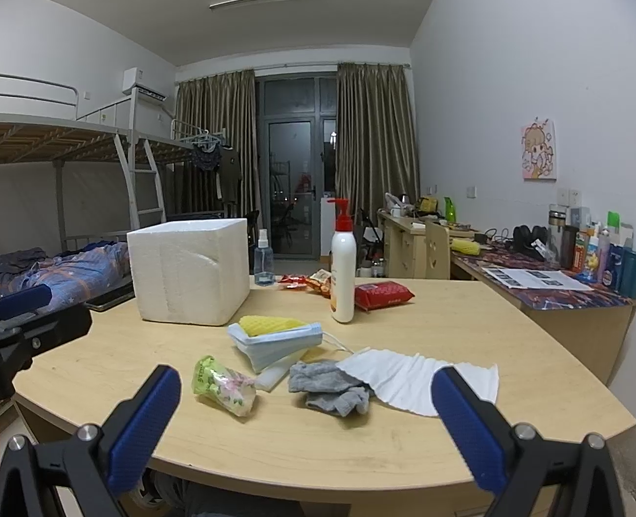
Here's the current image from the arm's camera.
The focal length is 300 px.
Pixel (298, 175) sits 3.9 meters from the camera.
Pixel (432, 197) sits 2.9 meters from the camera.
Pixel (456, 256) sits 1.0 meters from the camera.
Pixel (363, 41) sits 3.3 meters from the camera.
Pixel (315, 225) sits 4.0 meters from the camera.
